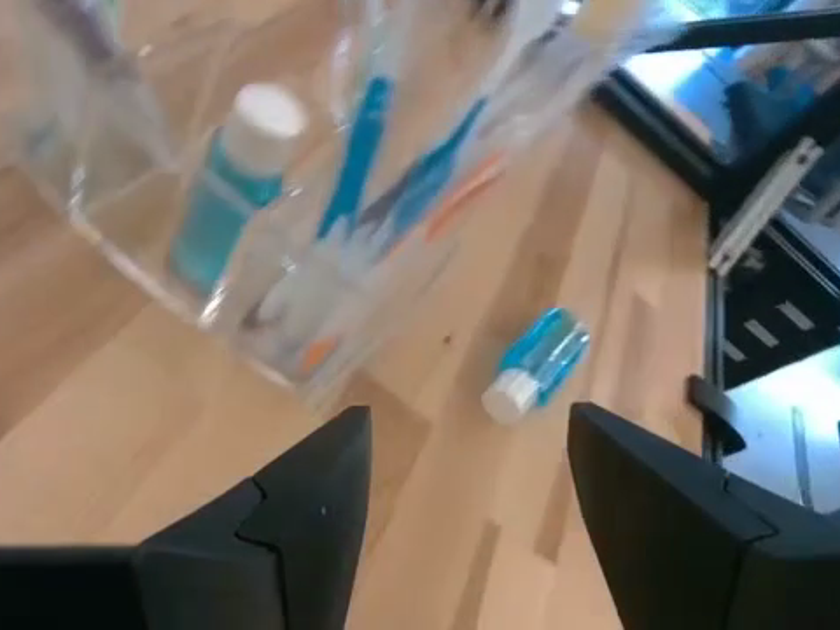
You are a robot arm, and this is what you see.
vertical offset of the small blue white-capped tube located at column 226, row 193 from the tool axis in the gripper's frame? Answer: up by 1.1 inches
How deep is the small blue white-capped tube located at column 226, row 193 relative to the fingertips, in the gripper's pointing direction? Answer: 4.4 inches
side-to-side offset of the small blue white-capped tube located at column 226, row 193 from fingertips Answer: left by 3.2 inches
